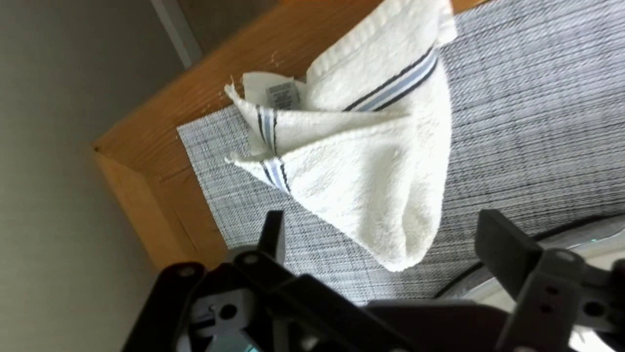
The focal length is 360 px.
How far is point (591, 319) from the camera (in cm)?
11.4
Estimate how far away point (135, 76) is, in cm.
87.8
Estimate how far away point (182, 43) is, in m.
1.060
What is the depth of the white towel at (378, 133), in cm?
27.7
